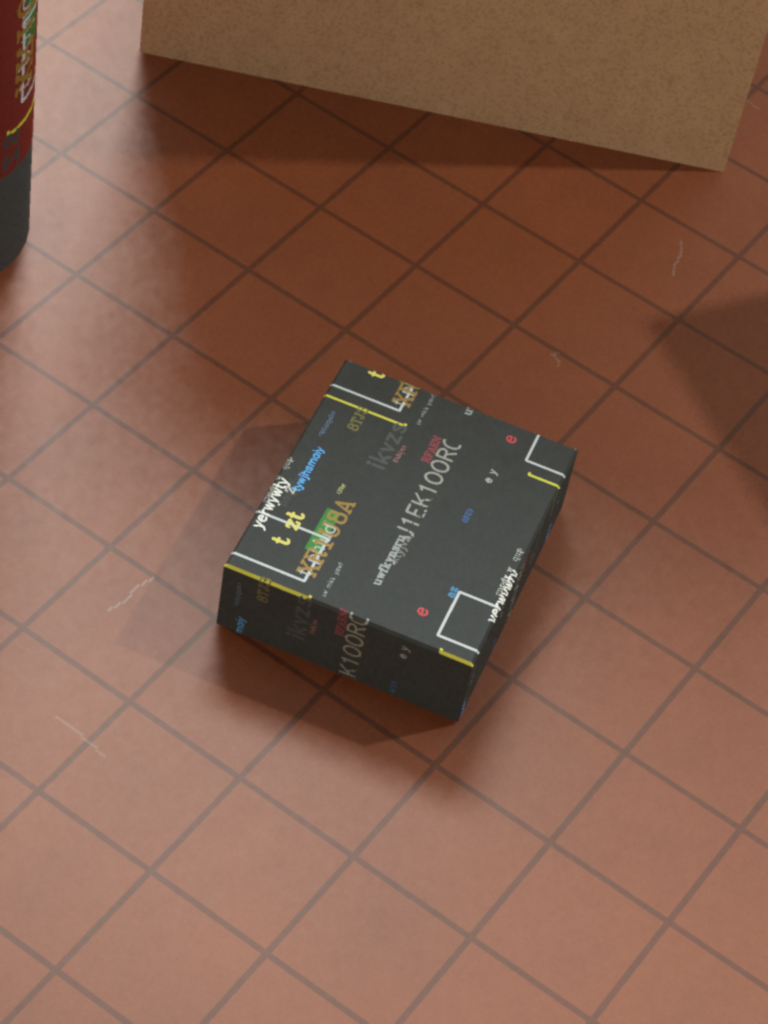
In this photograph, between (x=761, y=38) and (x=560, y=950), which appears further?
(x=761, y=38)

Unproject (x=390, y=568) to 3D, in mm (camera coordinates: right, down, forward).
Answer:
(2, 16, 736)

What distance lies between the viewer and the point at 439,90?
0.89 metres

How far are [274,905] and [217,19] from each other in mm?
324

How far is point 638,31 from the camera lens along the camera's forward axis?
858 millimetres

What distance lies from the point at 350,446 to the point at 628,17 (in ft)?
0.62

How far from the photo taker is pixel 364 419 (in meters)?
0.77

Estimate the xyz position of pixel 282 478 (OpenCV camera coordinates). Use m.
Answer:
(-0.029, -0.009, 0.751)

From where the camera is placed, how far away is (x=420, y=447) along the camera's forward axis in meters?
0.77

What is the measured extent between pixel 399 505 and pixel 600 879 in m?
0.12

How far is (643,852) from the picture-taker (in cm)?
72.1

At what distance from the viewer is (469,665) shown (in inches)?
28.31

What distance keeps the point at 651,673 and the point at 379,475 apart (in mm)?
95

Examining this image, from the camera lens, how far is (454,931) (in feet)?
2.29

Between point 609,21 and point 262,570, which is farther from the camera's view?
point 609,21

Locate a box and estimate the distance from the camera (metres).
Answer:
[396, 539], 0.743 metres

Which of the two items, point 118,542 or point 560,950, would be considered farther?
point 118,542

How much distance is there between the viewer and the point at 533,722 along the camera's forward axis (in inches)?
29.26
